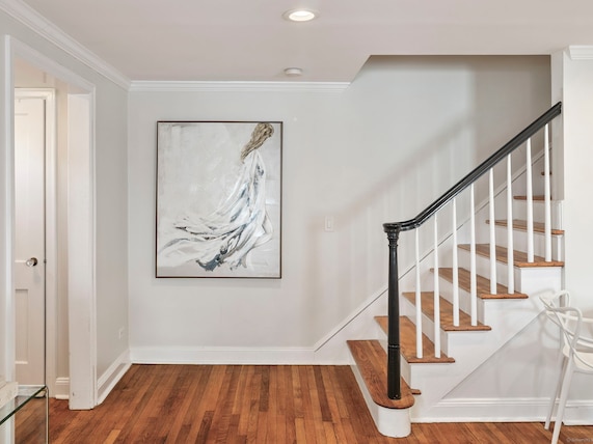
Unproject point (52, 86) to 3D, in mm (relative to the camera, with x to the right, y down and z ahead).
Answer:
(-1476, -819, 2839)

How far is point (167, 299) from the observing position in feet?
12.7

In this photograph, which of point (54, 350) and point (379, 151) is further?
point (379, 151)

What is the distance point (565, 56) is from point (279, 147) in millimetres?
2015

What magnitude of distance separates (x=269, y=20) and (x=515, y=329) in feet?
7.45

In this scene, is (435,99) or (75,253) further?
(435,99)

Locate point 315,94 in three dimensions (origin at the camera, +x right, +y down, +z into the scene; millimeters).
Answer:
(149, -1021, 3802)

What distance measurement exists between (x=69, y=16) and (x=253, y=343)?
2.66 metres

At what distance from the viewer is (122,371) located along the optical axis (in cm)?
361

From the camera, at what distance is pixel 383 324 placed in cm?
361

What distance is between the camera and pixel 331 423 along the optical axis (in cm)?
288

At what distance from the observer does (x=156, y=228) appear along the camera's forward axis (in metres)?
3.78

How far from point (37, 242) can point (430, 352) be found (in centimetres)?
270

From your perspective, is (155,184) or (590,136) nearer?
(590,136)

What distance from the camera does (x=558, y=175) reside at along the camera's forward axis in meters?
2.96

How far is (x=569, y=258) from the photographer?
288 centimetres

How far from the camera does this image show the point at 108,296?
3398mm

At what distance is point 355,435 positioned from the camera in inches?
108

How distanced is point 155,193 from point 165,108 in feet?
2.27

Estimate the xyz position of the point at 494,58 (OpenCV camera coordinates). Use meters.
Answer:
(1.58, -1.31, 3.81)

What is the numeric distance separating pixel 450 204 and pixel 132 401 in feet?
9.13
